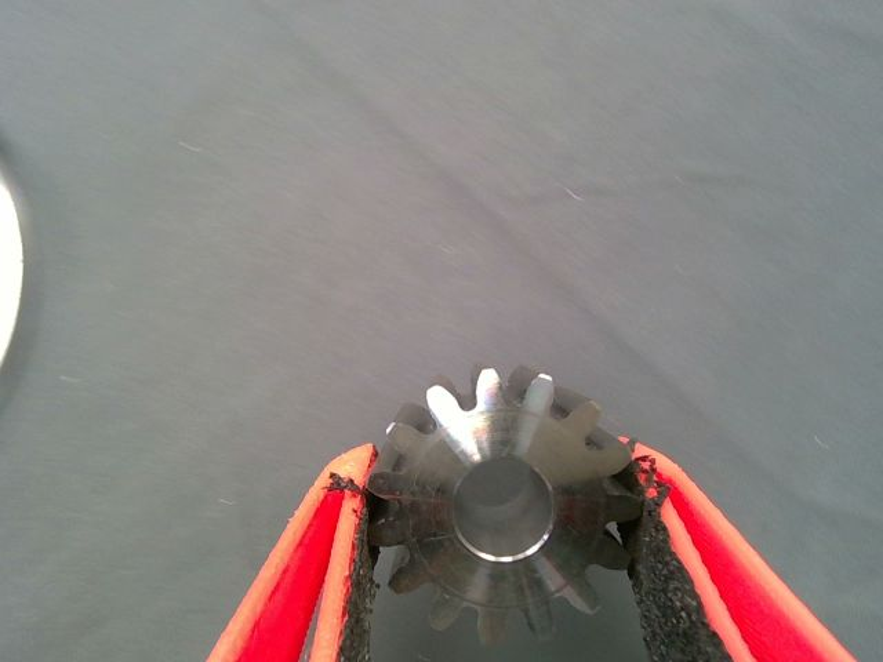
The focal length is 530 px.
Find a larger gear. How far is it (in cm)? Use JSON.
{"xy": [507, 541], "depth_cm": 7.7}
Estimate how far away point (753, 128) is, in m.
0.17
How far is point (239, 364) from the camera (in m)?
0.15
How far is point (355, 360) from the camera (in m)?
0.16
